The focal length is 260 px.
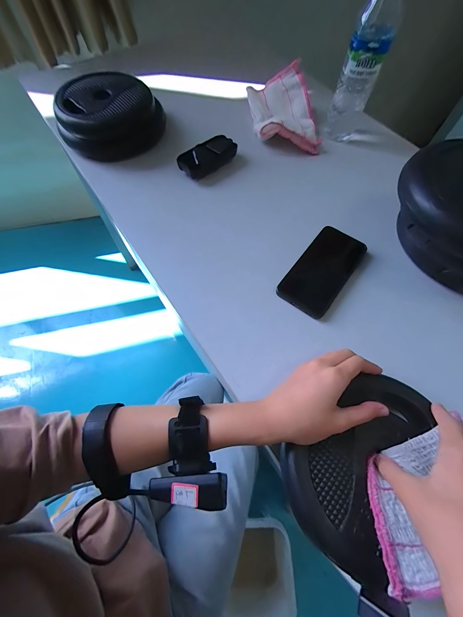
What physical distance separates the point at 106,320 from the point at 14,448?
3.288 feet

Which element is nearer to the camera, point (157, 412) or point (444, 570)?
point (444, 570)

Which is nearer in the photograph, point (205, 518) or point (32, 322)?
point (205, 518)

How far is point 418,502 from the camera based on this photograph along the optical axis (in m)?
0.186

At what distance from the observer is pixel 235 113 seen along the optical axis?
627 millimetres

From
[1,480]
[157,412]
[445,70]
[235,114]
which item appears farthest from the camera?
[445,70]

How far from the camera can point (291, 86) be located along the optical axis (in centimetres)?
53.2

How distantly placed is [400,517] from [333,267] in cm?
28.5

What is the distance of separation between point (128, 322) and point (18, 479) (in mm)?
1034

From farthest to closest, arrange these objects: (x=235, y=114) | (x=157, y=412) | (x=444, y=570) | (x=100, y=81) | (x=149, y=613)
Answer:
(x=235, y=114) → (x=100, y=81) → (x=149, y=613) → (x=157, y=412) → (x=444, y=570)

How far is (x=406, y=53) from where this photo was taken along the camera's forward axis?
950 mm

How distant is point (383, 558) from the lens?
0.216m

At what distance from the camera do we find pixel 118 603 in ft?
1.016

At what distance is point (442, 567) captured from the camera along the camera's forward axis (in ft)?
0.505

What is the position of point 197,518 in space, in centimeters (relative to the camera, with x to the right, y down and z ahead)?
(-5.7, 35.2, 44.3)

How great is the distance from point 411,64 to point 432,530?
1.454m

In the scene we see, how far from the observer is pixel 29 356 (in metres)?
1.075

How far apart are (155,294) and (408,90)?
135.2cm

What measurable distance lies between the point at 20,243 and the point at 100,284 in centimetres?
49.8

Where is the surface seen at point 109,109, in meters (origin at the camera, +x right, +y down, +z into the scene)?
(-0.207, -0.337, 0.445)

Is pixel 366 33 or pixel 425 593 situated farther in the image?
pixel 366 33

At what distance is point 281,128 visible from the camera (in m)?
0.479

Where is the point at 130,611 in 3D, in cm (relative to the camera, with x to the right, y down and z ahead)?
(-11.8, 35.5, 30.8)
